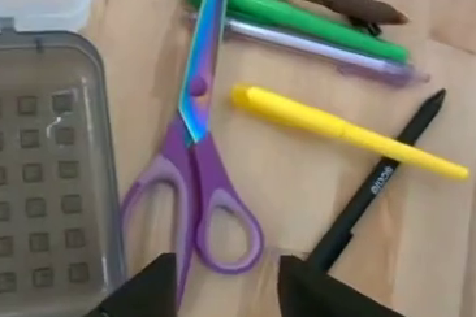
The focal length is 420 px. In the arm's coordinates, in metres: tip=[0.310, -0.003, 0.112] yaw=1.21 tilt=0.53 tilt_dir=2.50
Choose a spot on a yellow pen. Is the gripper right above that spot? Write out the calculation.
Yellow pen: at (343, 133)
Where the gripper would land: (177, 270)
Gap right in the image: about 0.088 m
Gap up in the image: about 0.073 m
Image right, in the arm's axes = (cos(yaw), sin(yaw)) = (cos(1.21), sin(1.21)) = (0.353, 0.936)
Image up, in the arm's axes = (-sin(yaw), cos(yaw)) = (-0.936, 0.353)
Move = gap right * image right + gap up * image up = 0.088 * (0.353, 0.936) + 0.073 * (-0.936, 0.353) = (-0.037, 0.108) m
Goal = tip + move = (0.310, -0.003) + (-0.037, 0.108) = (0.273, 0.105) m
Length of the move = sqrt((-0.037)^2 + 0.108^2) = 0.114 m
Lined up (within 0.02 m)? 0.114 >= 0.02, so no
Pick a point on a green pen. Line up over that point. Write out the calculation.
Green pen: at (291, 16)
Where the gripper would land: (177, 270)
Gap right in the image: about 0.060 m
Gap up in the image: about 0.136 m
Image right, in the arm's axes = (cos(yaw), sin(yaw)) = (cos(1.21), sin(1.21)) = (0.353, 0.936)
Image up, in the arm's axes = (-sin(yaw), cos(yaw)) = (-0.936, 0.353)
Move = gap right * image right + gap up * image up = 0.060 * (0.353, 0.936) + 0.136 * (-0.936, 0.353) = (-0.106, 0.104) m
Goal = tip + move = (0.310, -0.003) + (-0.106, 0.104) = (0.204, 0.101) m
Length of the move = sqrt((-0.106)^2 + 0.104^2) = 0.148 m
Lined up before moving (within 0.02 m)? 0.148 >= 0.02, so no
